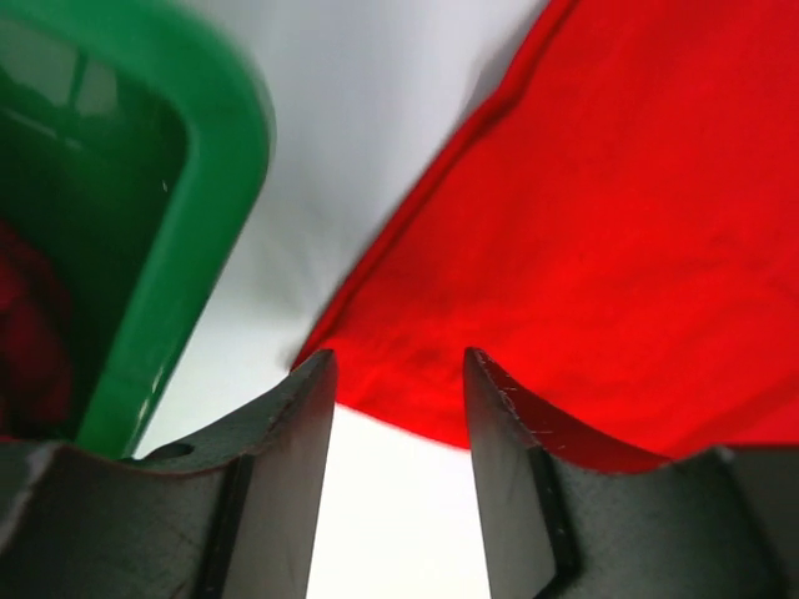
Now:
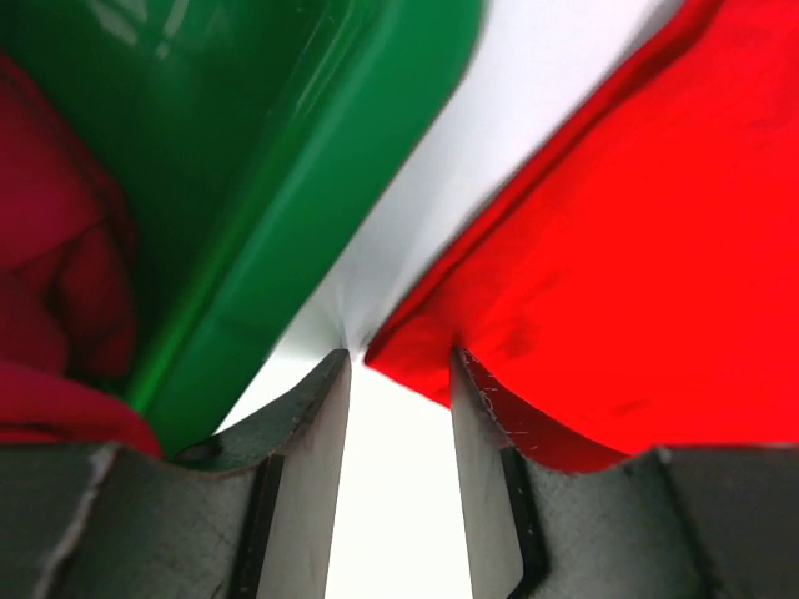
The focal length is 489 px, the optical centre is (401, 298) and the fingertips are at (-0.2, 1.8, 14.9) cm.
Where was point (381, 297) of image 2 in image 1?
[295, 323]
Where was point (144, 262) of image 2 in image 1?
[78, 319]
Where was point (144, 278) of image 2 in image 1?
[80, 333]
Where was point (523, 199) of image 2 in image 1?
[405, 228]
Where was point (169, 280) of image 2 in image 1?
[103, 331]
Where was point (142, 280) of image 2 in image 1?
[79, 334]
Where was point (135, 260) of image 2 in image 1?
[70, 318]
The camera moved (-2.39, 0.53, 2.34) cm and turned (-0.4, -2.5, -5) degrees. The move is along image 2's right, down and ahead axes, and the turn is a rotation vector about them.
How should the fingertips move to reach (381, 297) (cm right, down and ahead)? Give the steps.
Match in image 1: (295, 323)
Lens distortion: small
Without the rotation = (295, 323) rotated by (0.4, 2.5, 5) degrees = (316, 311)
Shift in x = 316 - 381 = -65 px
Pixels from centre = 316 - 401 = -85 px
Depth = (focal length · move right - pixels from centre · move ahead) / shift = (489 · (-2.39) - (-85) · 2.34) / (-65) = (-1168.71 - (-198.9)) / (-65) = -969.81 / (-65) = 14.9 cm
Right of the camera = (x - centre x) · depth / focal length = (381 - 401) · 14.9 / 489 = -0.6 cm
Down from the camera = (y - centre y) · depth / focal length = (297 - 298) · 14.9 / 489 = 0.0 cm
From the fingertips = (right, down, depth) - fingertips = (-0.6, 0.0, 14.9) - (-0.2, 1.8, 14.9) = (-0.4, -1.8, 0.0) cm
Between the fingers? maybe
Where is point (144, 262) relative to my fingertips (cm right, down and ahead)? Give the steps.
Match in image 1: (78, 319)
Lens distortion: small
Without the rotation = (78, 319) rotated by (0.4, 2.5, 5) degrees = (107, 289)
Shift in x = 107 - 144 = -37 px
Pixels from centre = 107 - 401 = -294 px
Depth = (focal length · move right - pixels from centre · move ahead) / shift = (489 · (-2.39) - (-294) · 2.34) / (-37) = (-1168.71 - (-687.96)) / (-37) = -480.75 / (-37) = 13.0 cm
Right of the camera = (x - centre x) · depth / focal length = (144 - 401) · 13.0 / 489 = -6.8 cm
Down from the camera = (y - centre y) · depth / focal length = (262 - 298) · 13.0 / 489 = -1.0 cm
From the fingertips = (right, down, depth) - fingertips = (-6.8, -1.0, 13.0) - (-0.2, 1.8, 14.9) = (-6.6, -2.8, -1.9) cm
Between the fingers? no
